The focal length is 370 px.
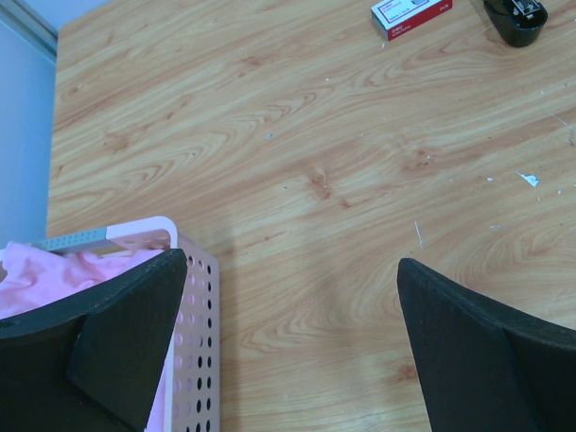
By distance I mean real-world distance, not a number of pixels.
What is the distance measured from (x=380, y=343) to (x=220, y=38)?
15.33 inches

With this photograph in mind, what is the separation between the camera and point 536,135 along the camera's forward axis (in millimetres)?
291

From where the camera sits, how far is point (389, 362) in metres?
0.270

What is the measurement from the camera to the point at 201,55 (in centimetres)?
45.0

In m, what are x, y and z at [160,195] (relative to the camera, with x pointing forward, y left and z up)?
(0.395, 0.136, 0.022)

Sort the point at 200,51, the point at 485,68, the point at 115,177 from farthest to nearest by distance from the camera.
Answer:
the point at 200,51, the point at 115,177, the point at 485,68

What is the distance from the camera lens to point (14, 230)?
43.6 cm

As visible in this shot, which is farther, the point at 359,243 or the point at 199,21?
the point at 199,21

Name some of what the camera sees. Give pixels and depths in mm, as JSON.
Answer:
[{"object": "pink perforated basket", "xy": [196, 302], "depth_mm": 284}, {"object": "closed red-and-white box", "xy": [411, 9], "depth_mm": 353}]

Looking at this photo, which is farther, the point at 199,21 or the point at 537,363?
the point at 199,21

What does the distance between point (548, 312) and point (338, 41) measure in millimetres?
314

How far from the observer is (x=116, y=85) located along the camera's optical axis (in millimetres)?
484

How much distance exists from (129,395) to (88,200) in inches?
14.97

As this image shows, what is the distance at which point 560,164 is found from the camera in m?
0.278

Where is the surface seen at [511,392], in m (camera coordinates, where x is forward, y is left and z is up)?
(0.070, -0.043, -0.034)

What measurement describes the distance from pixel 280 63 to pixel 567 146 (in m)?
0.280

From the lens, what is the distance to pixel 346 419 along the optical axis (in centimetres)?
26.6

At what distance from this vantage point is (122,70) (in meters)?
0.490
